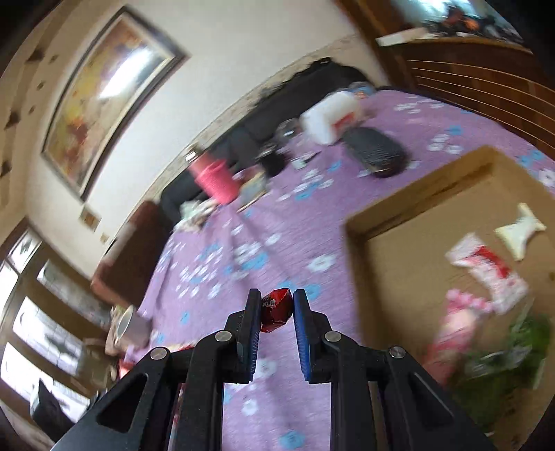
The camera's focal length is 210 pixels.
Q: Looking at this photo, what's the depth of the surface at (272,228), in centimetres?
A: 33.7 centimetres
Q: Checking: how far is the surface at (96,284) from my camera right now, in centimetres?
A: 102.5 centimetres
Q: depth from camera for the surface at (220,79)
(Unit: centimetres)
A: 121.2 centimetres
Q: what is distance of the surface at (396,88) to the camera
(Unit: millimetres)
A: 848 millimetres
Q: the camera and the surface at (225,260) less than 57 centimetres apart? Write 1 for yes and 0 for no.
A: 1
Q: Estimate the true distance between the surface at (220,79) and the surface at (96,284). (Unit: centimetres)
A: 167.7 centimetres
